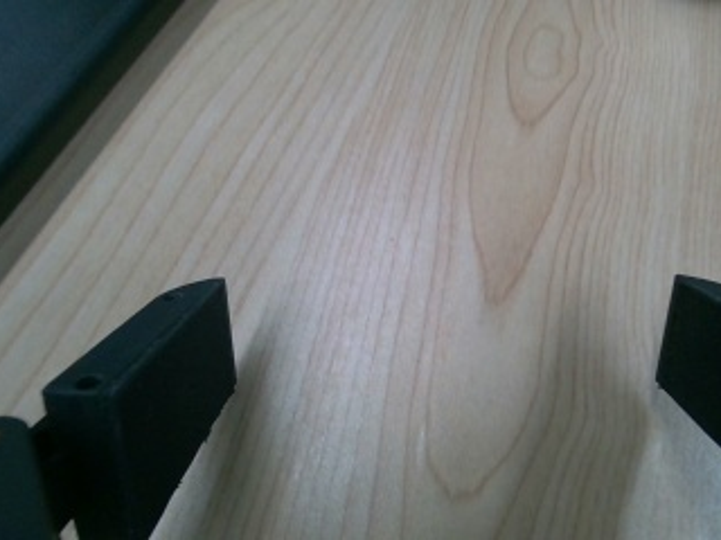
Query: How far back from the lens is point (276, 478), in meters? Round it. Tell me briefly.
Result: Point (276, 478) sits 0.10 m from the camera.
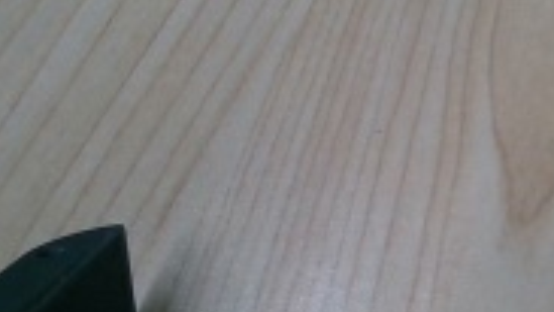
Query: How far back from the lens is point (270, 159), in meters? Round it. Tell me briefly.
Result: Point (270, 159) sits 0.10 m from the camera.
